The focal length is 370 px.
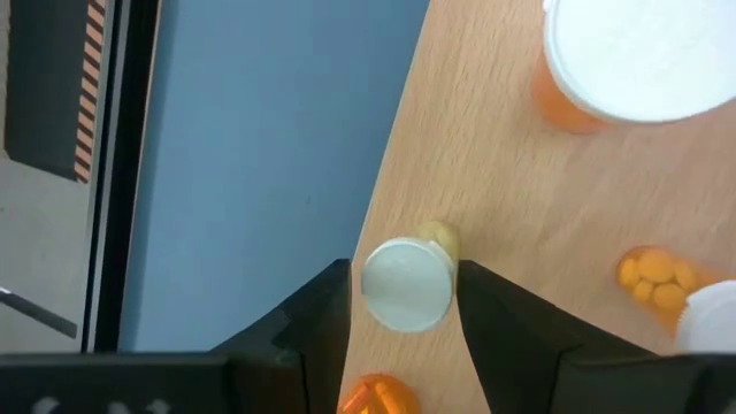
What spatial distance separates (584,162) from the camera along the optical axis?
0.493ft

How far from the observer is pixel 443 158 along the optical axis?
0.548 ft

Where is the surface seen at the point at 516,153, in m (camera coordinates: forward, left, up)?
(0.158, -0.062, 0.024)

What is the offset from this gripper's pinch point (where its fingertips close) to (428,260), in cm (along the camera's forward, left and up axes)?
(-0.9, -0.5, 0.6)

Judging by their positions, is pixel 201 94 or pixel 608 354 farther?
pixel 201 94

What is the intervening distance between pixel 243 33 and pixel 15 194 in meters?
1.719

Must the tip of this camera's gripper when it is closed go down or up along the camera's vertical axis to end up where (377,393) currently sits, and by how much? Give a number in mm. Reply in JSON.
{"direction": "down", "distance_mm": 68}

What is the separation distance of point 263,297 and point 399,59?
0.607 feet

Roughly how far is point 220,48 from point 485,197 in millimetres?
209

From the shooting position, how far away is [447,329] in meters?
0.182

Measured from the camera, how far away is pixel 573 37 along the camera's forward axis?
85 mm

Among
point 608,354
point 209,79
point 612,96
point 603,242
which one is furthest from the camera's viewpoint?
point 209,79

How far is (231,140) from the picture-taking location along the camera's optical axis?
0.857ft

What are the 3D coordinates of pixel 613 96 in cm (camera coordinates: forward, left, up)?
(8.4, -5.5, 2.6)

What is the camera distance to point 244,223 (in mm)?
268

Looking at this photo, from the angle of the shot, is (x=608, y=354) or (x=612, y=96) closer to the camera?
(x=608, y=354)

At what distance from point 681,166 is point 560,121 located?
0.048 m

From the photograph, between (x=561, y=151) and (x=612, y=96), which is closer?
(x=612, y=96)

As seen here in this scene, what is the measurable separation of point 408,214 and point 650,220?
0.097 m

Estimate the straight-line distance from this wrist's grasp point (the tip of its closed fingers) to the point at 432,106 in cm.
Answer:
8.8

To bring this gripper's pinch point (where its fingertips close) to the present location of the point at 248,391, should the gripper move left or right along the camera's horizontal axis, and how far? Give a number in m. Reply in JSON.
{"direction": "left", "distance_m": 0.022}

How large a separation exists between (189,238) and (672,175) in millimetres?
294

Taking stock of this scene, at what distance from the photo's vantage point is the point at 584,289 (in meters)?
0.155

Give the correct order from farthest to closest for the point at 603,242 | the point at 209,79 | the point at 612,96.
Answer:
the point at 209,79, the point at 603,242, the point at 612,96

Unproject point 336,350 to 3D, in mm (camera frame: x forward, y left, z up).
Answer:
(79, 7, -30)

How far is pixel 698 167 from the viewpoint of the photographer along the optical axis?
0.456ft

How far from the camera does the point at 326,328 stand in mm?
68
